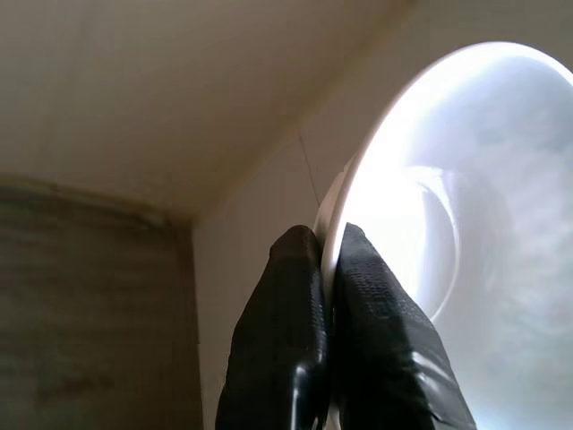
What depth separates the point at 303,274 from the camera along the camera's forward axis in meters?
0.07

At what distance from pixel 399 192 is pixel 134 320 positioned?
0.83 meters

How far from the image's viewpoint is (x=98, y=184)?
33.17 inches

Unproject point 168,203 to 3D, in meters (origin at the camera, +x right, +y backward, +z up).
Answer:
(-0.304, -0.929, 0.015)

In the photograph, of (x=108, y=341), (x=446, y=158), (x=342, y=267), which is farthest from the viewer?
(x=108, y=341)

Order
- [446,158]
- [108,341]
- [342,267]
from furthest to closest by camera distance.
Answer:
[108,341] > [446,158] > [342,267]

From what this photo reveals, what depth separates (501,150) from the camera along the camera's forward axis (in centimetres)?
13.7

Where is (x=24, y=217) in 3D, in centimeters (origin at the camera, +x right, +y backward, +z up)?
(-58.3, -80.0, -1.7)

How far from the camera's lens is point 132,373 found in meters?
0.78

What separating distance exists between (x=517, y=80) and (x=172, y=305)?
895 mm

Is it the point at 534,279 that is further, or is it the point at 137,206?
the point at 137,206

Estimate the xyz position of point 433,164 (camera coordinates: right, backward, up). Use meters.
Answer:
(0.055, -0.135, 0.017)

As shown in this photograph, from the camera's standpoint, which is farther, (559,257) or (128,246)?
(128,246)

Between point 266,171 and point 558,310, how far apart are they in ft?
2.35

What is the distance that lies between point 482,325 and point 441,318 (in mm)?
19

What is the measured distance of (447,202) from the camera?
145 mm

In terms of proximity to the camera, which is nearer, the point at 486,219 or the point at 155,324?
the point at 486,219

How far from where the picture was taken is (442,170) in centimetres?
13.8

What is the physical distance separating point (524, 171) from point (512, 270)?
42 millimetres

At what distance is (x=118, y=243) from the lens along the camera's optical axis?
876mm

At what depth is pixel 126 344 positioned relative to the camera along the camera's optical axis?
2.617ft

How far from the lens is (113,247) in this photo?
86.4 centimetres

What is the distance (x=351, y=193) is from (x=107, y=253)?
89.8cm
